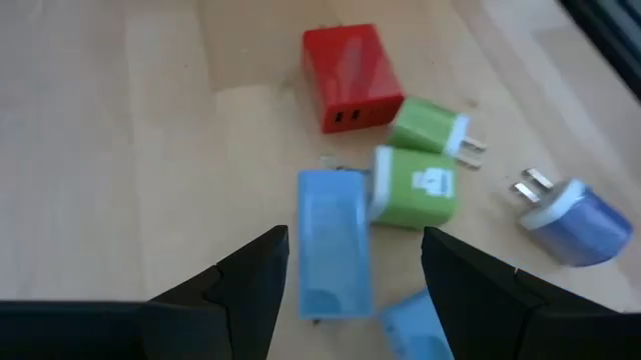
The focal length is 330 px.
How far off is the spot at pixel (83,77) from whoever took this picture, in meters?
0.191 meters

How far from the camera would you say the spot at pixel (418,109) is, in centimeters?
16.6 centimeters

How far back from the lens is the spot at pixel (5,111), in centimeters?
17.8 centimeters

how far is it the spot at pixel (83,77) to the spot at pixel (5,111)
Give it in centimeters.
4.2 centimeters

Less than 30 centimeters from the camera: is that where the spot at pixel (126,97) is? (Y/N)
Y

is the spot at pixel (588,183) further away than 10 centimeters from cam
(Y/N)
Y

